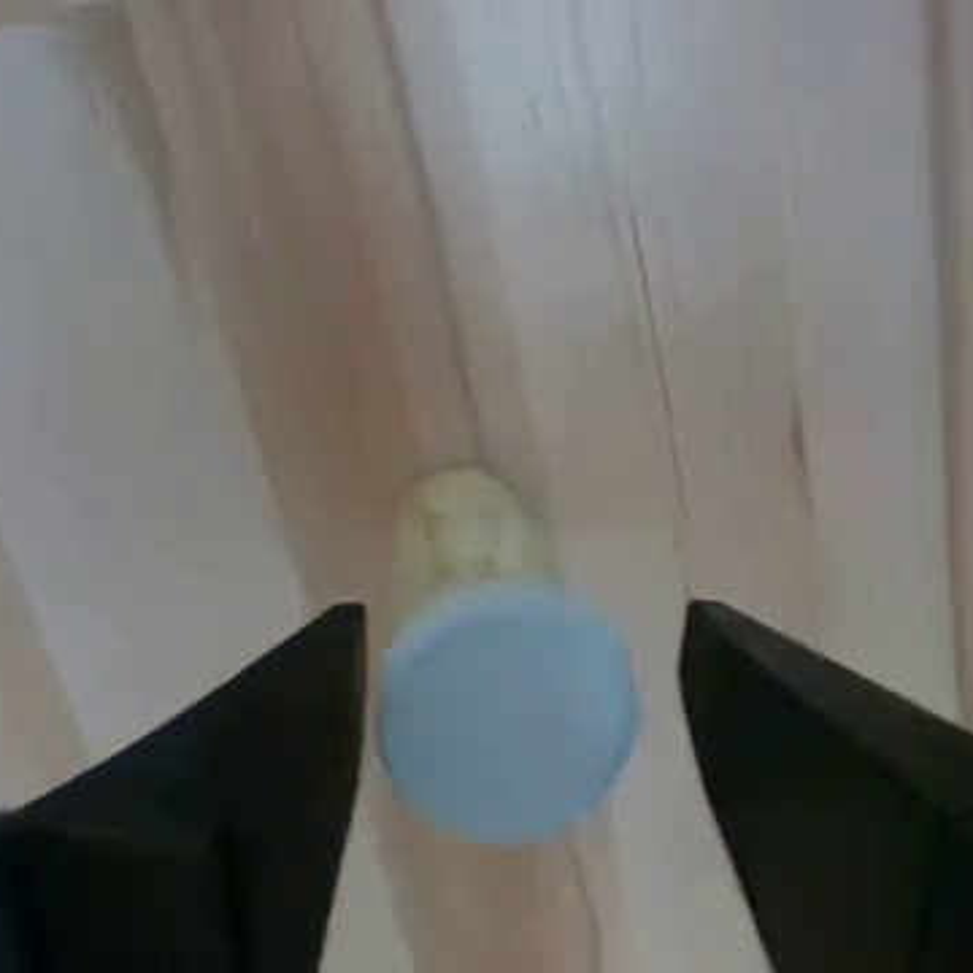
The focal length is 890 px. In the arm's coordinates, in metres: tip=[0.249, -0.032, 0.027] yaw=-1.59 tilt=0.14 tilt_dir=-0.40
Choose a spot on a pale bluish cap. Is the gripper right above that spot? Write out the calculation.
Pale bluish cap: pixel (509, 706)
Going straight down, the gripper lands at: (531, 643)
Error right in the picture: about -0.006 m
Error up in the picture: about 0.003 m
Picture right, in the arm's axes = (cos(yaw), sin(yaw)) = (cos(-1.59), sin(-1.59)) = (-0.019, -1.000)
Picture up, in the arm's axes = (-sin(yaw), cos(yaw)) = (1.000, -0.019)
Move = error right * picture right + error up * picture up = -0.006 * (-0.019, -1.000) + 0.003 * (1.000, -0.019) = (0.003, 0.006) m
Target = tip + move = (0.249, -0.032) + (0.003, 0.006) = (0.252, -0.026) m
Length of the move = sqrt(0.003^2 + 0.006^2) = 0.007 m
Lined up (within 0.02 m)? 0.007 < 0.02, so yes
